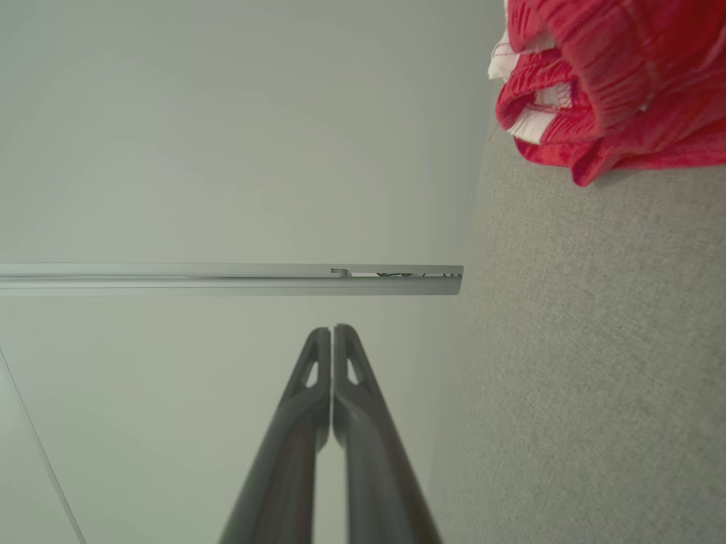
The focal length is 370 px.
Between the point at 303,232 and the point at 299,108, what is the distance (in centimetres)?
21.1

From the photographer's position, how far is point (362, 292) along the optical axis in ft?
2.541

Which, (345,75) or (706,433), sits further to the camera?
(345,75)

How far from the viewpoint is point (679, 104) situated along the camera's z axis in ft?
0.447

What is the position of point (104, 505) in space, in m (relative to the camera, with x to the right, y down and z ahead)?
(-0.723, 0.653, 0.916)

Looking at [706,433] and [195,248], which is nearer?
[706,433]

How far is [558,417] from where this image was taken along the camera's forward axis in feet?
0.729

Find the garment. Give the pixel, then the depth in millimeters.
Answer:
(637, 75), 108 millimeters

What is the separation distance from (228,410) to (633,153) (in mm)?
891

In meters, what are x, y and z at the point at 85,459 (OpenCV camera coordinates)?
(-0.720, 0.487, 0.857)

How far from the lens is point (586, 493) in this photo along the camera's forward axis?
0.194 m

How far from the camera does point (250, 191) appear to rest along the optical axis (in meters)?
0.677

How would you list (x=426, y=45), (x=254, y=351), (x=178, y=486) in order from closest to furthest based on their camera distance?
(x=426, y=45) < (x=254, y=351) < (x=178, y=486)

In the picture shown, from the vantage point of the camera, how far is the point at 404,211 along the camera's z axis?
28.04 inches

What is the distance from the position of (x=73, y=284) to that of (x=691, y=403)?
0.892 meters

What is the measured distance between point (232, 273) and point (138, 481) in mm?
674

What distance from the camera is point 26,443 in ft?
2.690

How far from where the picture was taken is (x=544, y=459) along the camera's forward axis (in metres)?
0.232
